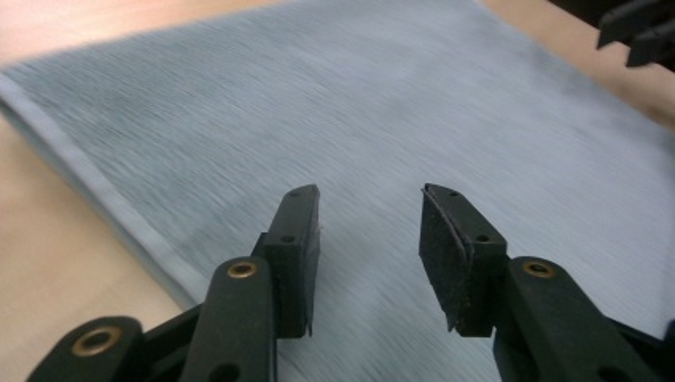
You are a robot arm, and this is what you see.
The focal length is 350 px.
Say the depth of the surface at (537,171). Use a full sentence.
From the lens, the surface at (537,171) is about 0.225 m away.
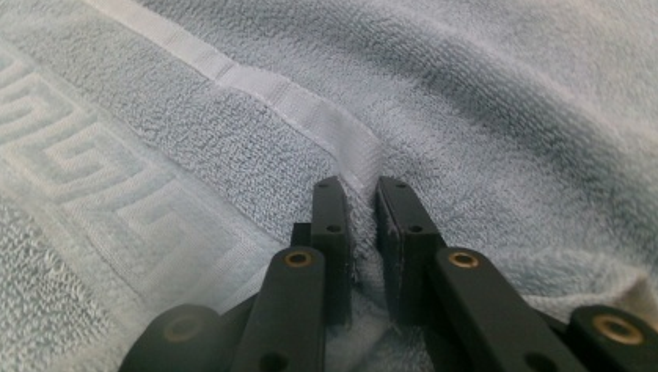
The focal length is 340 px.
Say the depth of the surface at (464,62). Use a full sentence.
From the lens, the surface at (464,62) is about 0.120 m away.
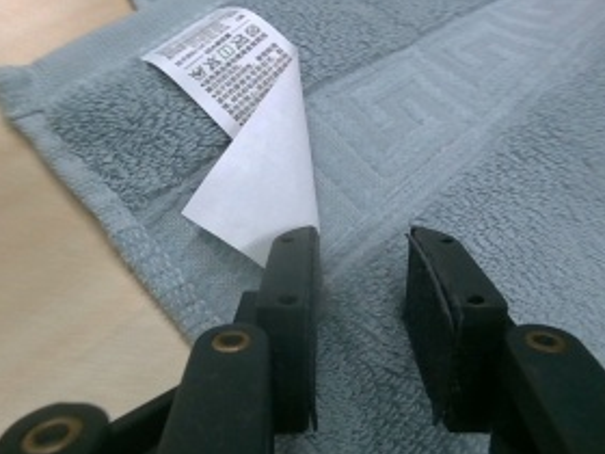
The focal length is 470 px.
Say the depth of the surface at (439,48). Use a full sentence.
From the lens, the surface at (439,48) is about 0.165 m away.
